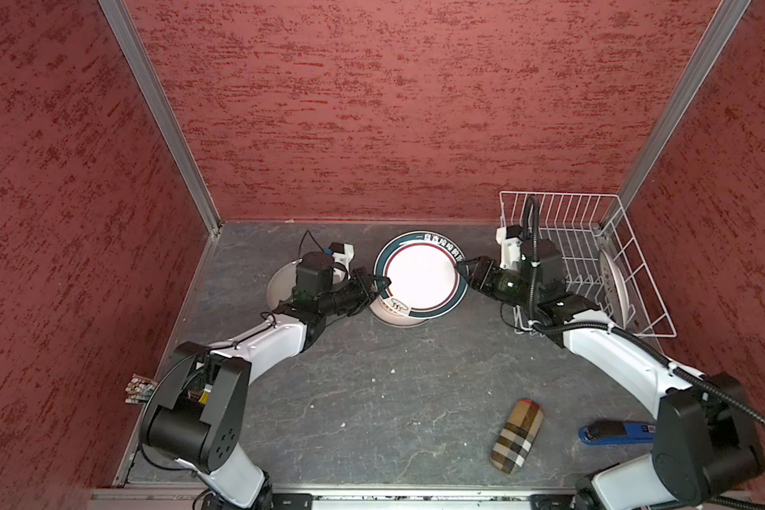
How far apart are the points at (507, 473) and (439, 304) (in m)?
0.345
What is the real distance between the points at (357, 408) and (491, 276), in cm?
40.6
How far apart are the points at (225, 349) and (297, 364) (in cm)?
45.3
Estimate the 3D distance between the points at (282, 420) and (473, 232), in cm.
73.7
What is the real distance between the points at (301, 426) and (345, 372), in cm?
14.7
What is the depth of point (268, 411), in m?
0.879
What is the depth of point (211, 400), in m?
0.468
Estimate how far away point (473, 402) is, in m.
0.899
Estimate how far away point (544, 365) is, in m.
0.964
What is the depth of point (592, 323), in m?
0.581
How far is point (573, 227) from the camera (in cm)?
122.1
